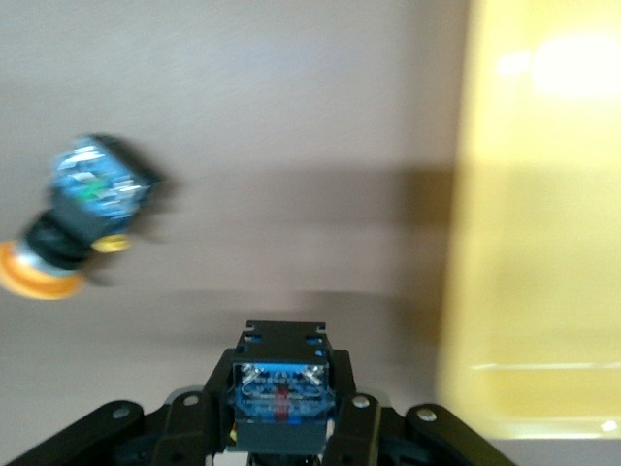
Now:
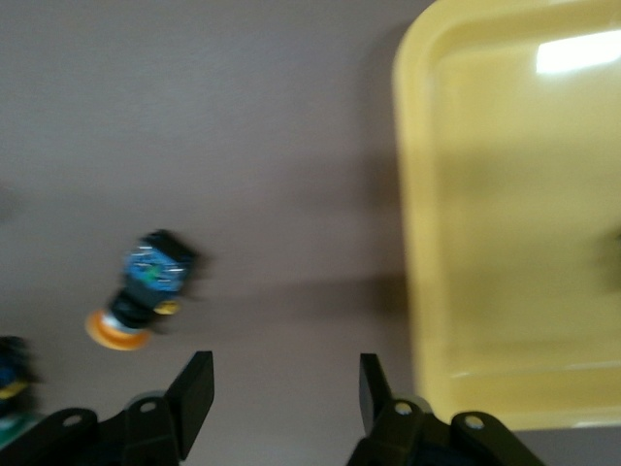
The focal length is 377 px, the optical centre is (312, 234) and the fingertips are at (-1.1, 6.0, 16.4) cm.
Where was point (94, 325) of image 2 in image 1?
[1, 262]
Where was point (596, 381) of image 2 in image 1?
out of view
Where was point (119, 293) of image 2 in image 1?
[42, 217]
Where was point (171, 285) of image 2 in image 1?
[120, 209]
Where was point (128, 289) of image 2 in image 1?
[56, 211]
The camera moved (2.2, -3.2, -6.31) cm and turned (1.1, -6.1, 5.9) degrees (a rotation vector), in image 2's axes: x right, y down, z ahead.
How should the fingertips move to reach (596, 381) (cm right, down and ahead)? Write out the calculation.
Match in image 1: out of view, so can't triangulate
Depth ≈ 25.5 cm
Right of the camera ≈ 19.4 cm
Down from the camera ≈ 10.0 cm
Offset = (right, down, depth) − fingertips = (19.4, 10.0, 25.5) − (-1.1, 6.0, 16.4) = (20.5, 4.0, 9.1) cm
Between the fingers? no
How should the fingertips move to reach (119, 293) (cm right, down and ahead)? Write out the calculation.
Match in image 1: (42, 217)
Lens distortion: small
Without the rotation = (42, 217) rotated by (-1.1, 6.1, -5.9) degrees = (99, 249)
Shift in y = 249 − 293 = -44 px
Pixels from centre = 249 − 234 = 15 px
Depth = (focal length × move down − pixels from centre × move ahead) / shift = (377 × (-3.2) − 15 × (-6.31)) / (-44) = (-1206.4 − (-94.65)) / (-44) = -1111.75 / (-44) = 25.3 cm
Right of the camera = (x − centre x) × depth / focal length = (119 − 312) × 25.3 / 377 = -13.0 cm
Down from the camera = (y − centre y) × depth / focal length = (293 − 234) × 25.3 / 377 = 4.0 cm
Offset = (right, down, depth) − fingertips = (-13.0, 4.0, 25.3) − (-1.1, 6.0, 16.4) = (-11.9, -2.0, 8.9) cm
Between the fingers? no
